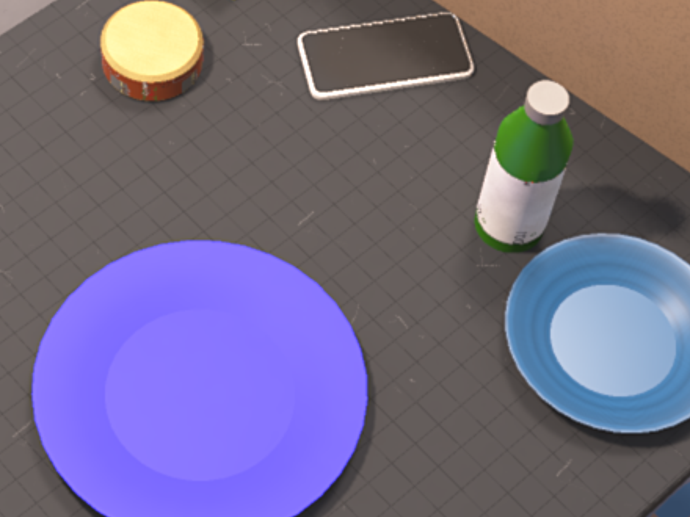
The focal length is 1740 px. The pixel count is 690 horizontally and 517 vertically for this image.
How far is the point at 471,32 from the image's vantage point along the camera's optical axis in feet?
4.95

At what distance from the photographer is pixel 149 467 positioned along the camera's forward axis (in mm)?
1275

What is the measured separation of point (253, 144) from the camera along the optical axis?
143.3 centimetres

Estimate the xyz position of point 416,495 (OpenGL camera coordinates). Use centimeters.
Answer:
(5.2, -17.5, -128.6)

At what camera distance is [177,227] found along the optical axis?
1.39 m

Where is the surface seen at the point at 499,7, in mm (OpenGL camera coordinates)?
(130, 212, -1470)

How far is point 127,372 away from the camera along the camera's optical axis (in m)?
1.31

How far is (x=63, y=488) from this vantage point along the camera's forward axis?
1266mm

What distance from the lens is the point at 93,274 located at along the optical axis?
1358 millimetres

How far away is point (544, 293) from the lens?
1370mm

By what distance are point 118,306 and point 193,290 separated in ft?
0.20
